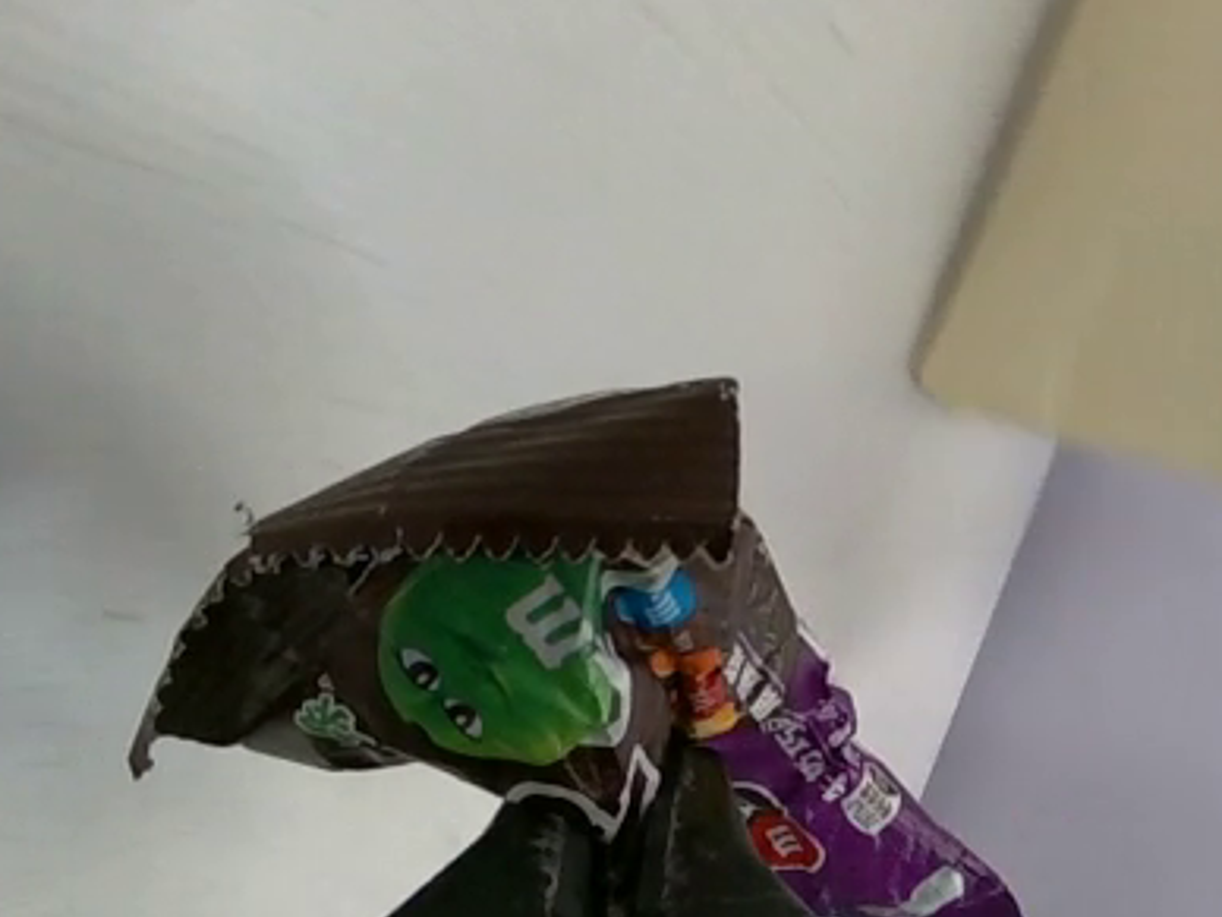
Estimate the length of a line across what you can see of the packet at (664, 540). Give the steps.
Real span ≈ 4.2 cm
Opposite edges: (590, 822), (706, 383)
Span in the image = √((706 − 590)² + (822 − 383)²) = 454 px
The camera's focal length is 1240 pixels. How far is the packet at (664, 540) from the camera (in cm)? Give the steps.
Depth = focal length × real span ÷ span in the image = 1240 × 4.2 ÷ 454 = 11.5 cm
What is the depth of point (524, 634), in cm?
10.7
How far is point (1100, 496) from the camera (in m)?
0.899
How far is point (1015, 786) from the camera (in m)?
0.934
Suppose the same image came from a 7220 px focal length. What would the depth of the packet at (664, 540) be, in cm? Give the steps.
Depth = focal length × real span ÷ span in the image = 7220 × 4.2 ÷ 454 = 66.8 cm
